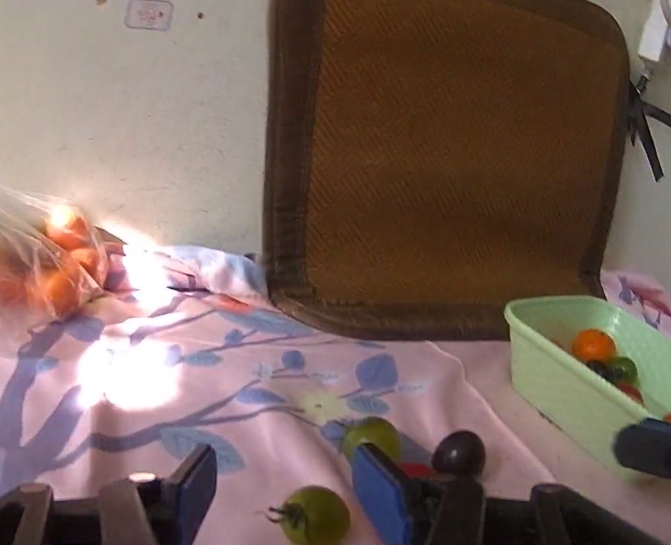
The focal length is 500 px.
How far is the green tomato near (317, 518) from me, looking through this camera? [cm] Looks like 16.6 cm.
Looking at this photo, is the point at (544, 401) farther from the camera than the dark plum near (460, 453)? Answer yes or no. Yes
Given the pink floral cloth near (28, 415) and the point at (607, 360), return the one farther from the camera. The point at (607, 360), it's more distant.
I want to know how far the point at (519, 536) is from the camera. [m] It's about 0.080 m away.
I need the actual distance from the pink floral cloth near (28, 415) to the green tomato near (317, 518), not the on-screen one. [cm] 14.8 cm or so.
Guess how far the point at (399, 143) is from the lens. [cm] Around 39.1 cm.
